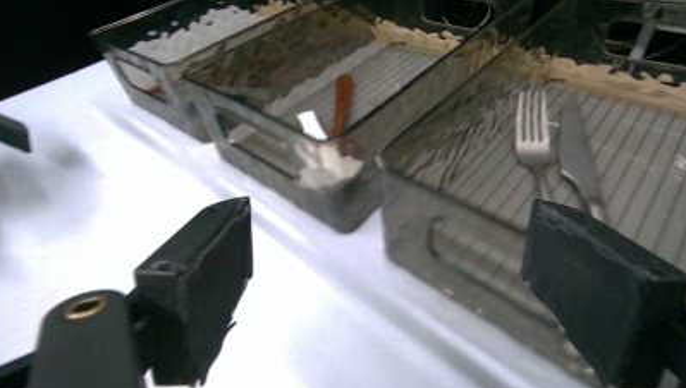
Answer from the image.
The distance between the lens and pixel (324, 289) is 21.6 cm.
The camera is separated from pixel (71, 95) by 45.4 cm.
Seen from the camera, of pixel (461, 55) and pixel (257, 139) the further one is pixel (257, 139).
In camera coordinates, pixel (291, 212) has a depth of 26.3 cm.
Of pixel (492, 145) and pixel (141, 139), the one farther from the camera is pixel (141, 139).
